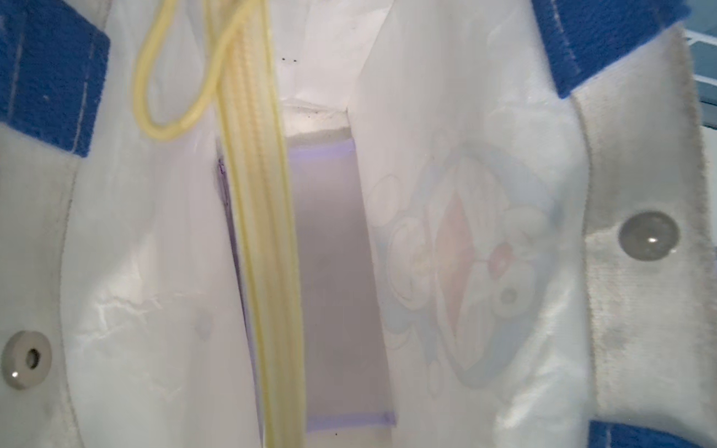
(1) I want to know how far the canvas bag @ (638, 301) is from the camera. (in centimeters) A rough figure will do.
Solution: About 13cm from the camera.
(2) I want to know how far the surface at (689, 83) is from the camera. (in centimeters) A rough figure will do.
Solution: About 12cm from the camera.
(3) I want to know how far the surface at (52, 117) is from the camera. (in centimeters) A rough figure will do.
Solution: About 9cm from the camera.
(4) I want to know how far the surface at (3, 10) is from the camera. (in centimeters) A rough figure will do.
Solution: About 8cm from the camera.
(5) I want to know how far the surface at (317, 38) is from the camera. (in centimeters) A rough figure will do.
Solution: About 22cm from the camera.
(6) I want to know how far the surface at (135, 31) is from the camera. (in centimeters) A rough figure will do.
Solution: About 12cm from the camera.
